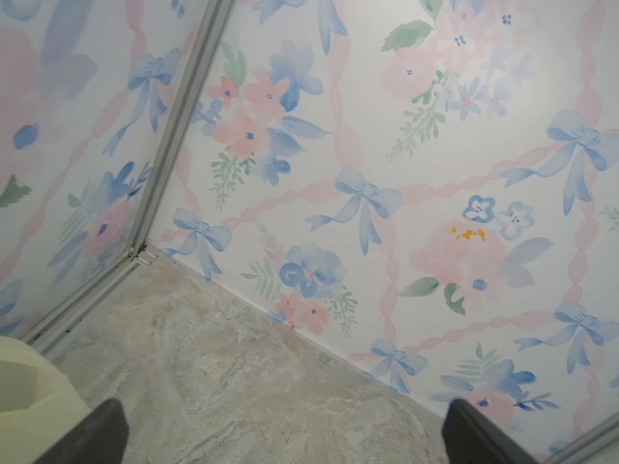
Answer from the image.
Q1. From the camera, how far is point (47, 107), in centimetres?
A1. 31.7cm

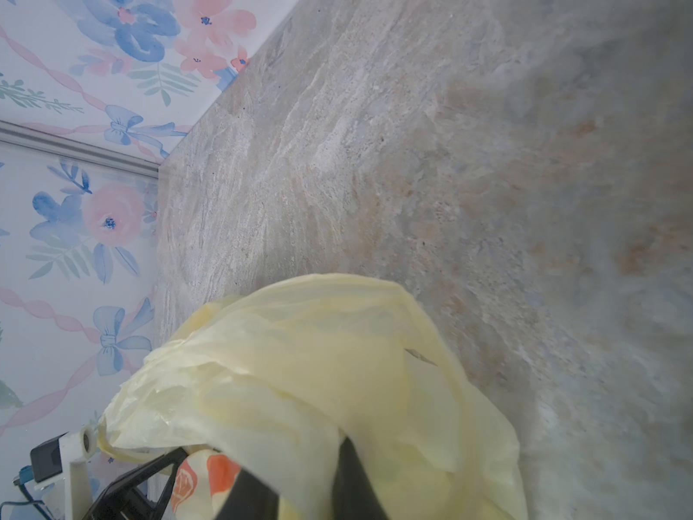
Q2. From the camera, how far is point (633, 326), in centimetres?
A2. 14.9cm

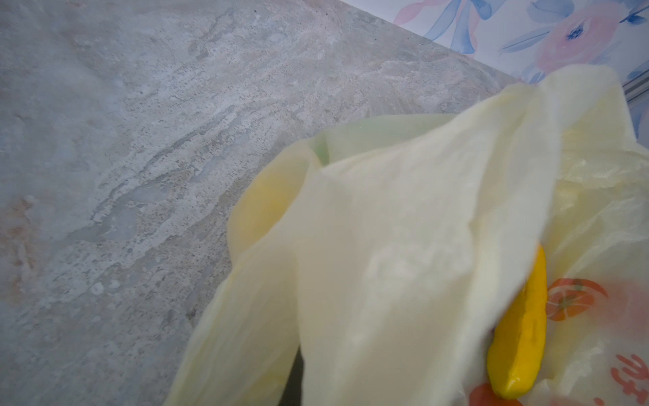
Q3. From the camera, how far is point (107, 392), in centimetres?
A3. 11.1cm

